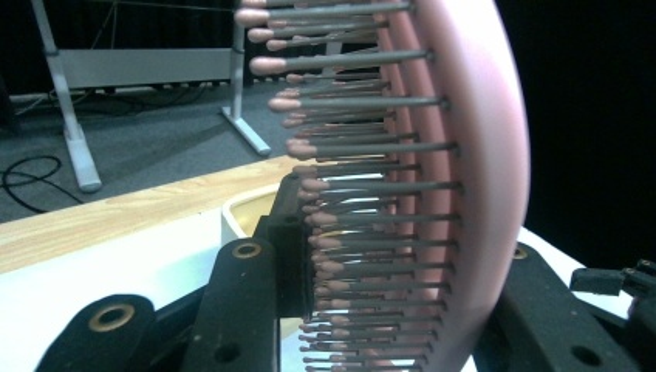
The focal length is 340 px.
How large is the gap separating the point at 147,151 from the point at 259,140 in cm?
52.0

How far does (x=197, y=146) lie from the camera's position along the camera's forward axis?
5.345 ft

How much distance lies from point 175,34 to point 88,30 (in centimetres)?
34.2

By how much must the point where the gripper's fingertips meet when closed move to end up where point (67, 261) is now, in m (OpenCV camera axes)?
(-0.259, 0.065, 0.206)

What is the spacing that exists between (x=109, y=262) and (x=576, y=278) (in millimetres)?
447

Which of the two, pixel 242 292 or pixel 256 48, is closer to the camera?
pixel 242 292

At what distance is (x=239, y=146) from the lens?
1.702 m

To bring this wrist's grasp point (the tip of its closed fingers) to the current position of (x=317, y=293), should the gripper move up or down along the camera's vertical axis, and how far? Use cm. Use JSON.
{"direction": "down", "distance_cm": 2.0}

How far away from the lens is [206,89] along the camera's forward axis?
7.055ft

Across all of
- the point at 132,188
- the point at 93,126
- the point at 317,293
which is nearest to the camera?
the point at 317,293

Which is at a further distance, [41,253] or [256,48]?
[256,48]

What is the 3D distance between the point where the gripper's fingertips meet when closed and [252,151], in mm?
1636

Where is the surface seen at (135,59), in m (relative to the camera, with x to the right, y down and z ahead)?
(-0.823, -0.543, 1.431)

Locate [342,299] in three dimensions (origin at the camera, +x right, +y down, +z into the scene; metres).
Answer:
(0.004, 0.027, 0.079)

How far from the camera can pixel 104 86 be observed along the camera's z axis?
1422mm

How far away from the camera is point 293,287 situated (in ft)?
0.274

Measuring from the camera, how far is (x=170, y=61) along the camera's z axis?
4.999 ft

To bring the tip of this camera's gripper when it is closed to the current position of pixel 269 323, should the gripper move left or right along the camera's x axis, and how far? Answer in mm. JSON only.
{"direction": "left", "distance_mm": 20}

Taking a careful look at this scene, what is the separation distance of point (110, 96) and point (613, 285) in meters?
2.179

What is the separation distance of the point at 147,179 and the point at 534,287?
1.520 meters

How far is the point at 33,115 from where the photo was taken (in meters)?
1.546

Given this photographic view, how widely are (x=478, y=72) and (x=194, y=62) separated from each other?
1.770 meters

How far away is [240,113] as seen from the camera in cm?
196.9

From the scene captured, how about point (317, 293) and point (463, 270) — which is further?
point (317, 293)

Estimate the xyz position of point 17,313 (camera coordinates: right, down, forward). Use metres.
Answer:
(-0.252, 0.104, 0.272)

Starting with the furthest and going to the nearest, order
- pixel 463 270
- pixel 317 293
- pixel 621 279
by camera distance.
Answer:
1. pixel 621 279
2. pixel 317 293
3. pixel 463 270

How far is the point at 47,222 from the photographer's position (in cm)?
37.4
